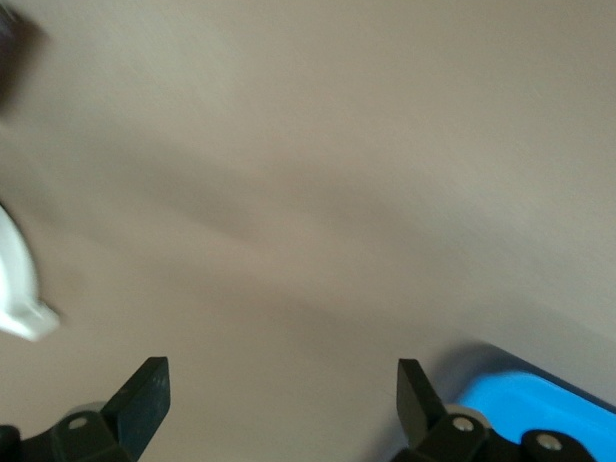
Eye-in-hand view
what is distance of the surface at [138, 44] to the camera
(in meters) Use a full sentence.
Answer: The surface at [138, 44] lies at roughly 0.225 m from the camera.
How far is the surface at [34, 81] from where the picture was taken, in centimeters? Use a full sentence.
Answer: The distance between the lens and the surface at [34, 81] is 22.8 cm.
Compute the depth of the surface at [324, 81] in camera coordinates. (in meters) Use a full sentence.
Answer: The distance between the lens and the surface at [324, 81] is 0.237 m.
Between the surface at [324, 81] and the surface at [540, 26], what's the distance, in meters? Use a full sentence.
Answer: The surface at [324, 81] and the surface at [540, 26] sit about 0.135 m from each other.
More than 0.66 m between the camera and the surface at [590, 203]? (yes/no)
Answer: no
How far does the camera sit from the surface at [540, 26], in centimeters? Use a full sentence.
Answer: From the viewpoint of this photo, the surface at [540, 26] is 23.5 cm away.
